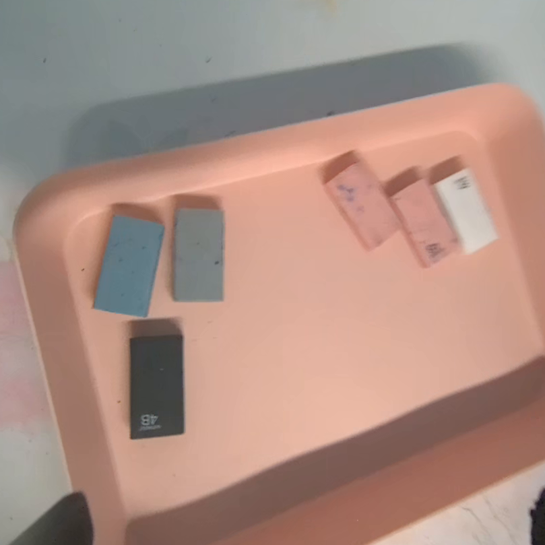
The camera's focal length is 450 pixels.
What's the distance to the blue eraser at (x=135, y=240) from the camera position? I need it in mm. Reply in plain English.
The blue eraser at (x=135, y=240) lies at roughly 225 mm from the camera.
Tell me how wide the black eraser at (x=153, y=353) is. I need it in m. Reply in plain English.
The span of the black eraser at (x=153, y=353) from edge to edge is 0.025 m.
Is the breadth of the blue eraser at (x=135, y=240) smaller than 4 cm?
Yes.
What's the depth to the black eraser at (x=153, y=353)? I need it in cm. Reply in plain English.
The black eraser at (x=153, y=353) is at a depth of 22.2 cm.
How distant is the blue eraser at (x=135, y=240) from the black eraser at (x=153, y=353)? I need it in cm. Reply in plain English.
The real-world distance between the black eraser at (x=153, y=353) and the blue eraser at (x=135, y=240) is approximately 5.3 cm.
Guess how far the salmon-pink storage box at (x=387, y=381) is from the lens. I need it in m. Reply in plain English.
Seen from the camera, the salmon-pink storage box at (x=387, y=381) lies at a depth of 0.257 m.
